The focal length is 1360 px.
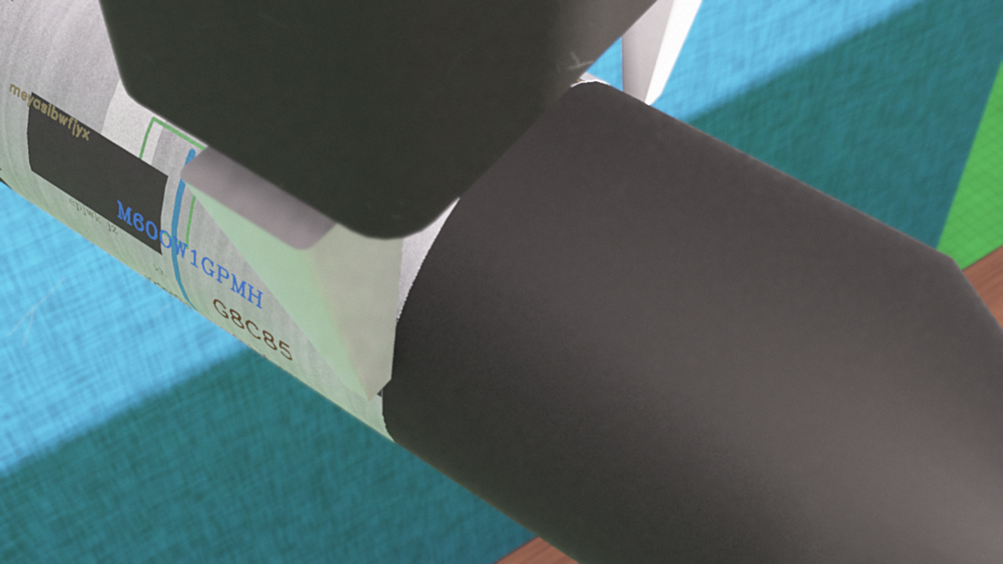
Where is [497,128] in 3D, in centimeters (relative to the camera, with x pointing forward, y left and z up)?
(17.9, 0.1, 2.0)

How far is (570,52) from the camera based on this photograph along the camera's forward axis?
0.187 meters

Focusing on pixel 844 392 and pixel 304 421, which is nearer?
pixel 844 392

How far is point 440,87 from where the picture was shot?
0.160 m

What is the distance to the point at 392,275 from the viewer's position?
22.0 cm

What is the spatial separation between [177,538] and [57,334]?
0.803 ft

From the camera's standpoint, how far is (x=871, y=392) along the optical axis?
0.730 ft

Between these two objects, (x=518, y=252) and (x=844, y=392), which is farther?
(x=518, y=252)

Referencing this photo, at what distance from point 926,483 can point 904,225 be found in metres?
1.152

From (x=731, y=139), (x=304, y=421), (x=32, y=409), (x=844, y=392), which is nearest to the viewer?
(x=844, y=392)

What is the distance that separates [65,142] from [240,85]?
0.430 ft

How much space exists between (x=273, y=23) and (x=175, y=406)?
72.4 cm

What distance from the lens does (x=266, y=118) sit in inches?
6.70

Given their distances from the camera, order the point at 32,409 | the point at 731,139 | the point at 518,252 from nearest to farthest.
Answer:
the point at 518,252 < the point at 32,409 < the point at 731,139

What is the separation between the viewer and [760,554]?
226mm

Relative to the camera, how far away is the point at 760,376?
0.226m

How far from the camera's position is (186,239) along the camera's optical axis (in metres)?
0.275

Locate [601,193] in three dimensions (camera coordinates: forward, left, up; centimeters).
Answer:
(24.5, -1.8, 1.6)

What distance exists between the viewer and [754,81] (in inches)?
39.35

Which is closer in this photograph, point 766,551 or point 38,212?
point 766,551

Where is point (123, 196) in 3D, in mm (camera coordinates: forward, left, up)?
(281, 78, 18)

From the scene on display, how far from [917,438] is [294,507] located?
82.4 centimetres
